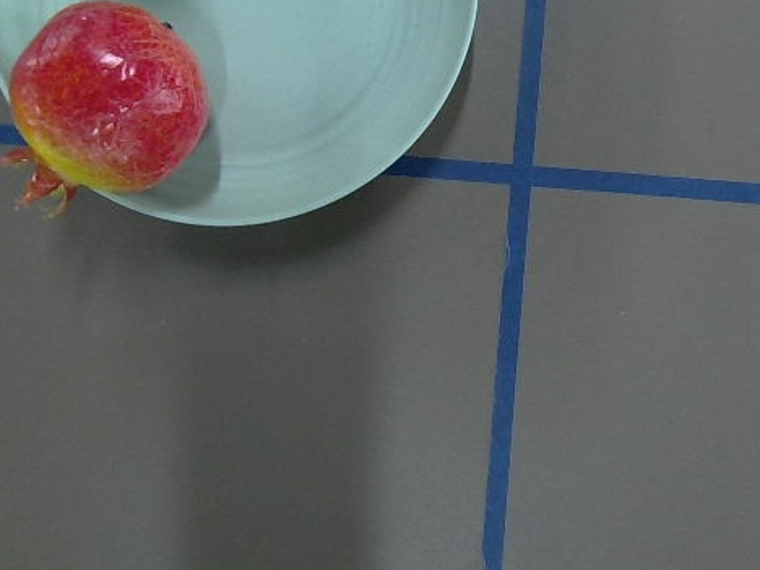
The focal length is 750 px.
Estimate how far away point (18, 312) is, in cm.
36.7
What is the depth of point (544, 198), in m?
0.373
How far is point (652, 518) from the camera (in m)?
0.366
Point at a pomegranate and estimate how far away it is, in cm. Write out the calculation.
Pixel: (107, 88)
Edge pixels: (14, 122), (201, 71)
Apparent size = √((201 − 14)² + (122 − 71)²) = 194 px
True size ≈ 7.6 cm
Depth = focal length × true size / apparent size = 750 × 7.6 / 194 = 29.4 cm
